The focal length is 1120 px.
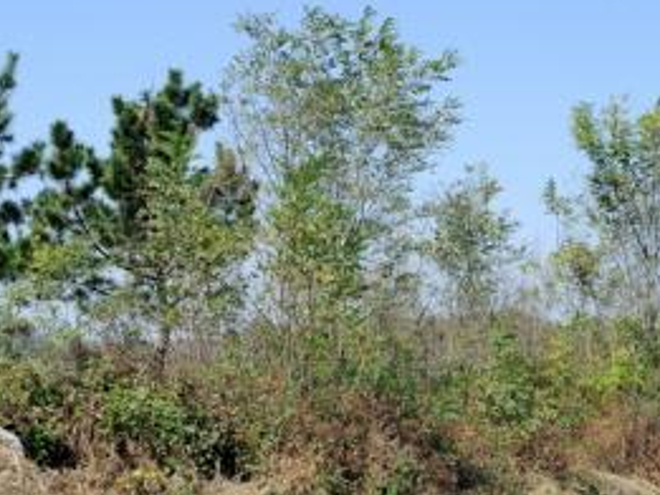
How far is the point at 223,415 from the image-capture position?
31.5 feet

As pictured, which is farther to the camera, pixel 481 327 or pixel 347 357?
pixel 481 327

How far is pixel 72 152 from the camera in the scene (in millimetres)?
19973

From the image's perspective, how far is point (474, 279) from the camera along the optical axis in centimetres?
1815

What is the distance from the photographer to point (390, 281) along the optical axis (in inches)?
507

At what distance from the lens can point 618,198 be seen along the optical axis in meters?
20.0

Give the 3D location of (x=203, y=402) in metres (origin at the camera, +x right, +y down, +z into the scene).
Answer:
(-1.10, 1.36, 9.70)

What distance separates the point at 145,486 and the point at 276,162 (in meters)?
5.75

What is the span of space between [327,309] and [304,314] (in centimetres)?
22

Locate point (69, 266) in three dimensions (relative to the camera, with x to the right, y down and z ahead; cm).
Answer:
(-317, 24, 1366)

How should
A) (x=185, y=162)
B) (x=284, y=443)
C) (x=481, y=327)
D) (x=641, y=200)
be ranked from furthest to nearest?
(x=641, y=200)
(x=481, y=327)
(x=185, y=162)
(x=284, y=443)

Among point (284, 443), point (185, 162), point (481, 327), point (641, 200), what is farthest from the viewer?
point (641, 200)

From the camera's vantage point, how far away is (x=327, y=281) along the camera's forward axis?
10.2 meters

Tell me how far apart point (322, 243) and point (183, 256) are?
1.46 meters

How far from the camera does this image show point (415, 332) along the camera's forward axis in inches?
503

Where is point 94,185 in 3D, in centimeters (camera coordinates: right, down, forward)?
(-417, -108, 2000)

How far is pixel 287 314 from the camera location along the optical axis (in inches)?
407

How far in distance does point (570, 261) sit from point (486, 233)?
225 cm

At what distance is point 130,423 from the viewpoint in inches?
365

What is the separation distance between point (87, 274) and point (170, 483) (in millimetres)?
5728

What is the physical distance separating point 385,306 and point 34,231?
333 inches

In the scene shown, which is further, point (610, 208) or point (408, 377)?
point (610, 208)

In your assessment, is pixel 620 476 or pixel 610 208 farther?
pixel 610 208
